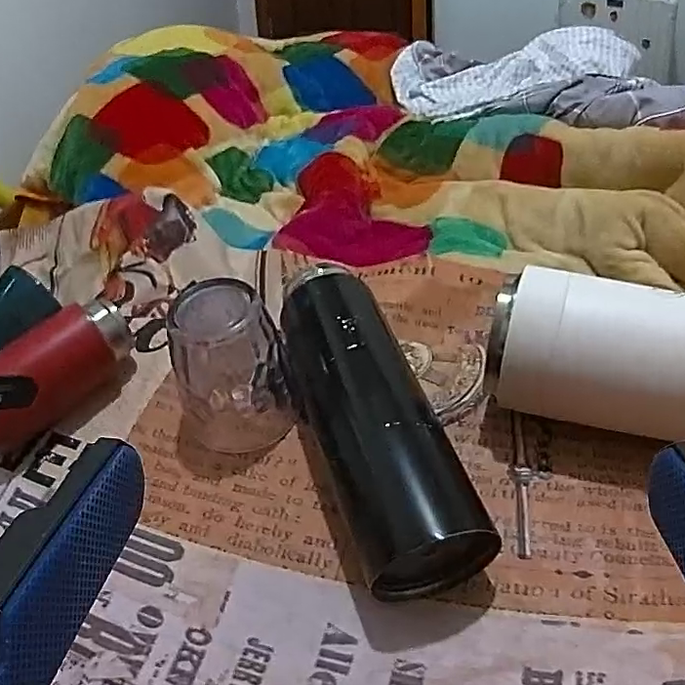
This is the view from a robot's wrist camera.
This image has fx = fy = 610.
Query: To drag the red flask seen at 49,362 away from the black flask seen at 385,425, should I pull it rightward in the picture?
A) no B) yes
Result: A
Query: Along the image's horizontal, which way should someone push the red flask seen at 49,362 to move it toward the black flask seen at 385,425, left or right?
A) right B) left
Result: A
